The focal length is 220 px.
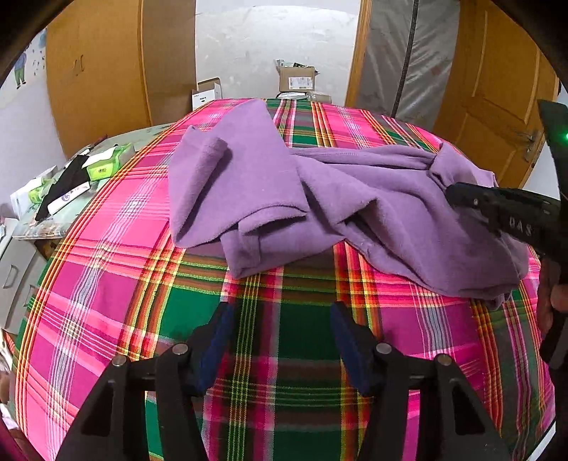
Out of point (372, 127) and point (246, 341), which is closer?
point (246, 341)

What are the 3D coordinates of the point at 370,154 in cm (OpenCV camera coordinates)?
(9.5, -10.0, 20.5)

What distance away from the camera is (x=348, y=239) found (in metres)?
0.166

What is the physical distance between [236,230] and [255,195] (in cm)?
2.9

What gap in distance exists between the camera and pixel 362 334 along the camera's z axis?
0.084 m

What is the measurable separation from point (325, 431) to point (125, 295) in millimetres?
161

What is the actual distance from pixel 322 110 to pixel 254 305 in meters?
0.486

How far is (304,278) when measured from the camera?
0.494 ft

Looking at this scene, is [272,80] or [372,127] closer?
[372,127]

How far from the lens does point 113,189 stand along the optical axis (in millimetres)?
213

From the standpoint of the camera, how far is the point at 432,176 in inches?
6.62

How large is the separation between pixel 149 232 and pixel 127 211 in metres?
0.053

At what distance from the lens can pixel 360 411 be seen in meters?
0.093

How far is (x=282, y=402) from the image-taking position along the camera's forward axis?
0.321ft

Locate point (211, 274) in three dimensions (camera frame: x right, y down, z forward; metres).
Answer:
(-0.050, 0.019, 0.148)

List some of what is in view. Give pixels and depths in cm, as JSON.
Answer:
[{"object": "plaid tablecloth", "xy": [116, 283], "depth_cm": 13.4}, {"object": "purple garment", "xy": [319, 198], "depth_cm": 13.6}]

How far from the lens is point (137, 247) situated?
0.158 metres
